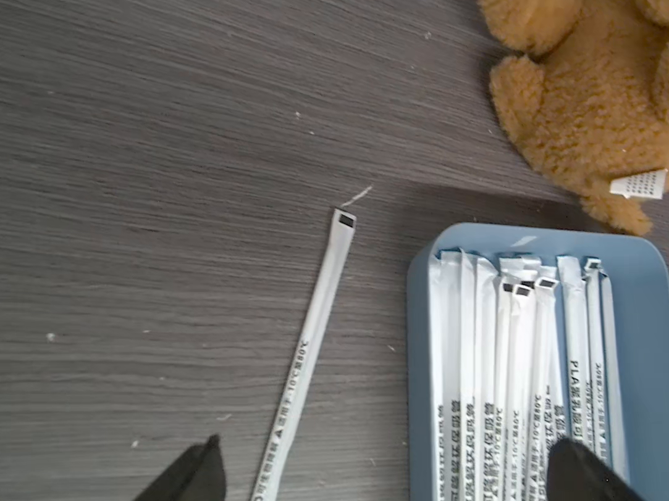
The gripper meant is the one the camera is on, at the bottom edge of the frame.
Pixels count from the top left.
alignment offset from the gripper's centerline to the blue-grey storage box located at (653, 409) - right 18.6cm, down 13.5cm
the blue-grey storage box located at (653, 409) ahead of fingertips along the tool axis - 13.7cm
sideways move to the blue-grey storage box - right 18.6cm
